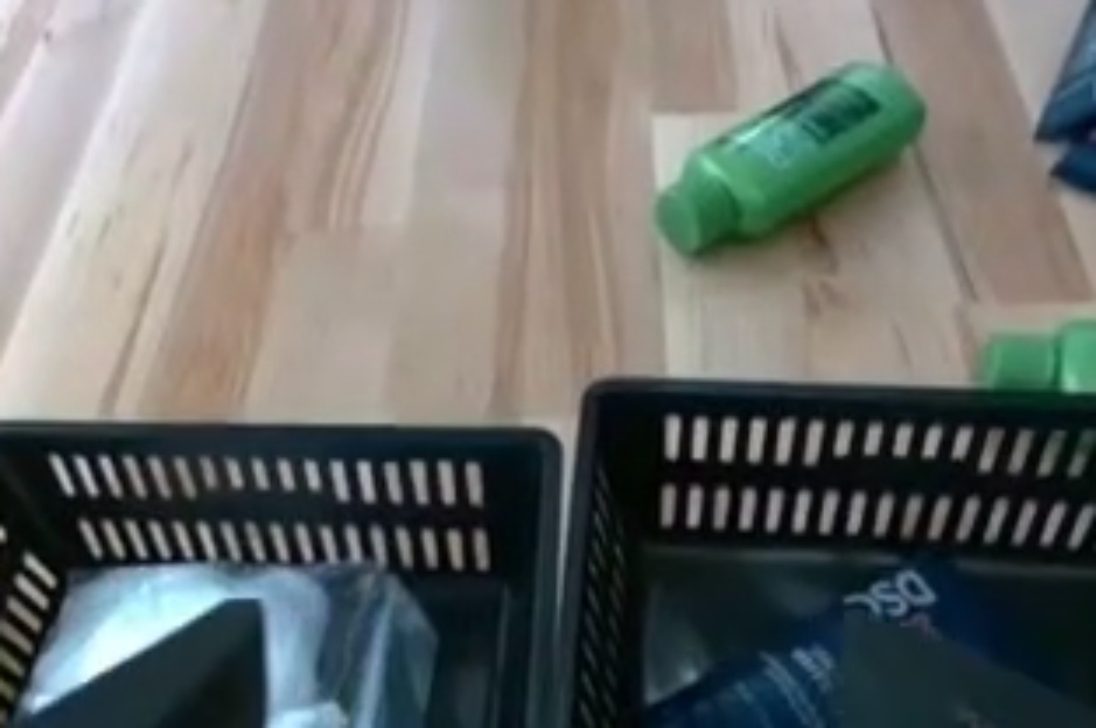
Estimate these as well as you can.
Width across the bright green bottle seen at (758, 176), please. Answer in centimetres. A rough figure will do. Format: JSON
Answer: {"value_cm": 4}
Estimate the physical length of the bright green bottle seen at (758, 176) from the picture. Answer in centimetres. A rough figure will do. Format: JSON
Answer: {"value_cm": 10}
